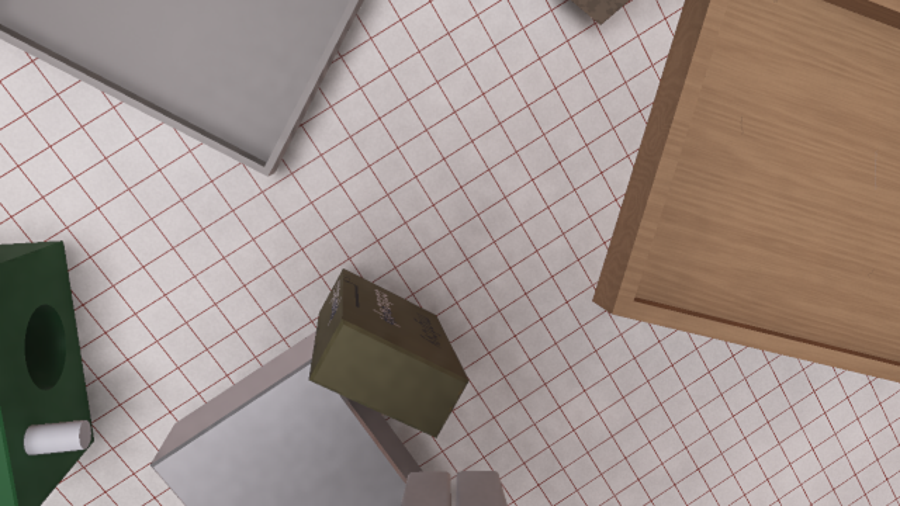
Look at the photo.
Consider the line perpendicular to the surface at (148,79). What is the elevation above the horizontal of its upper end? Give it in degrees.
approximately 90 degrees
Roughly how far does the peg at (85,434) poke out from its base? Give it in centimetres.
approximately 1.2 cm
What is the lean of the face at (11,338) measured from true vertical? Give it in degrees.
approximately 0 degrees
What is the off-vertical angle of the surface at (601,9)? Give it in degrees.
approximately 26 degrees
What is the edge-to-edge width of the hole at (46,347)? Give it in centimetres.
approximately 2.2 cm
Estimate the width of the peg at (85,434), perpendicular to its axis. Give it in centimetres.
approximately 0.7 cm
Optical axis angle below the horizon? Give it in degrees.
approximately 76 degrees
